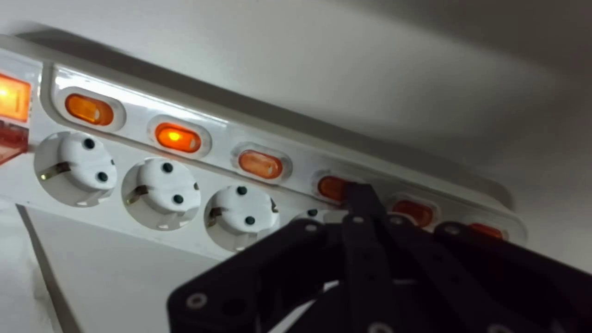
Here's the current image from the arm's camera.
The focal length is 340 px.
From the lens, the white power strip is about 16.5 cm away.
